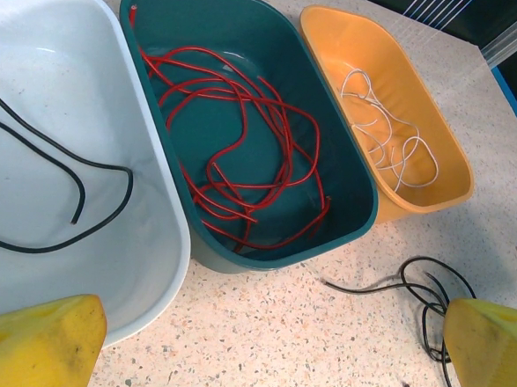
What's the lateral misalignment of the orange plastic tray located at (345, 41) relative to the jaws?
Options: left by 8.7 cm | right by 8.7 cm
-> right by 8.7 cm
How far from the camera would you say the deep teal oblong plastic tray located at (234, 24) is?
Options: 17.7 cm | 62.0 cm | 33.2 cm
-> 33.2 cm
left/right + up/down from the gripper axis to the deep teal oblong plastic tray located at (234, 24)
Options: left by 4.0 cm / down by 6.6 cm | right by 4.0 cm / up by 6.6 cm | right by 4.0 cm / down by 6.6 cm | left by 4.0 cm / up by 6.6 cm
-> left by 4.0 cm / up by 6.6 cm
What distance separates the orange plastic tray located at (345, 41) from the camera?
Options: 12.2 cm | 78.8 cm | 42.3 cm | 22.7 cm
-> 42.3 cm
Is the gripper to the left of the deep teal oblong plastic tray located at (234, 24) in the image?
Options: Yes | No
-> No
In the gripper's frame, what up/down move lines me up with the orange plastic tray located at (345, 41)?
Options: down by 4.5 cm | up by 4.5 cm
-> up by 4.5 cm
